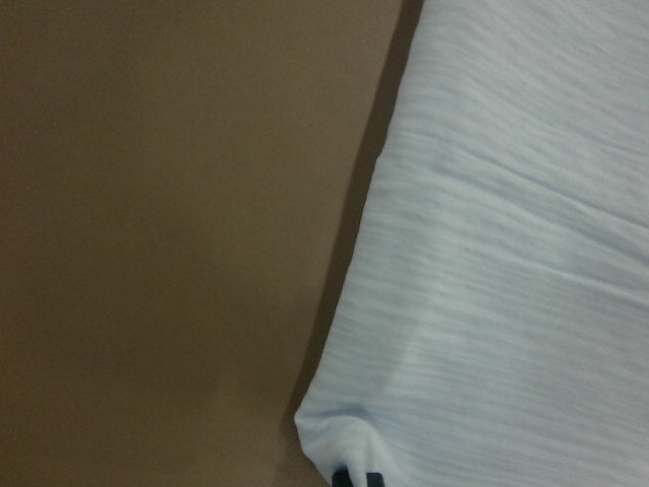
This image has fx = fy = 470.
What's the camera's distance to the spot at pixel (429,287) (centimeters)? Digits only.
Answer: 17.1
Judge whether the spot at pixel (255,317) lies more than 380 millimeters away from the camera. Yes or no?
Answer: no
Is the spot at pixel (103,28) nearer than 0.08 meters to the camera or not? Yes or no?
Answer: no
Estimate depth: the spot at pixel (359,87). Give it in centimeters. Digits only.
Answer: 17.4
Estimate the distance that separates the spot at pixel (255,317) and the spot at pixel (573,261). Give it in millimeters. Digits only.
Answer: 126
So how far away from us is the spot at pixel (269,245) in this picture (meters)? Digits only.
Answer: 0.165
